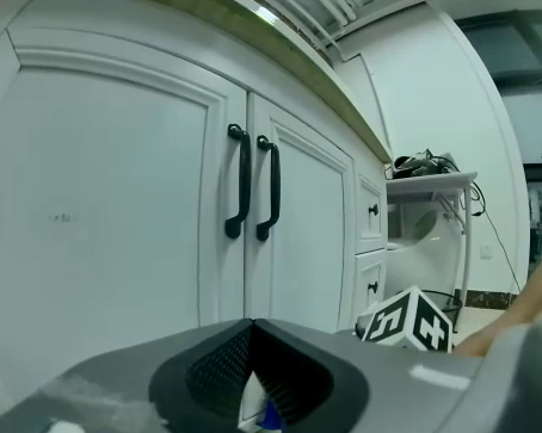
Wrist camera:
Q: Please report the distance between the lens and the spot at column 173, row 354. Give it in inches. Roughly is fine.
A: 2 in or so.
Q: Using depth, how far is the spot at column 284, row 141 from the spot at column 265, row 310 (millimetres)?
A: Somewhere around 220 mm.
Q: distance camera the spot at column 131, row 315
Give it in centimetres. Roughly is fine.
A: I'd say 10 cm.
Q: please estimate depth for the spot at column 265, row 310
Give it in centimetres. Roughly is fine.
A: Depth: 19 cm.
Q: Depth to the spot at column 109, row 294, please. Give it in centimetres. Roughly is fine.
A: Close to 9 cm.
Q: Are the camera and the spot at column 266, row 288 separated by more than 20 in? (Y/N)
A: N
